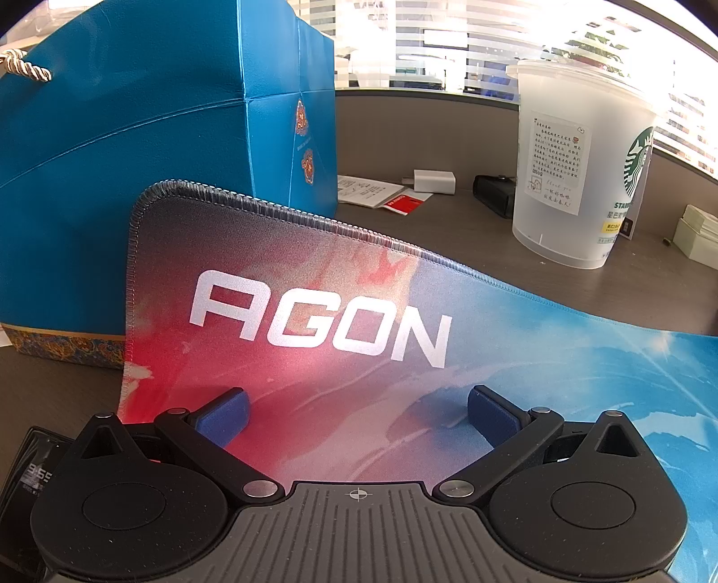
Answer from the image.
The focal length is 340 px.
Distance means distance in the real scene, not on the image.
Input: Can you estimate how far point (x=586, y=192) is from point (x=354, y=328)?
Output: Estimated: 0.227 meters.
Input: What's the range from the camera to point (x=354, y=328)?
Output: Depth: 0.159 meters.
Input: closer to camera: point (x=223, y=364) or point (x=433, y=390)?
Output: Point (x=223, y=364) sits closer.
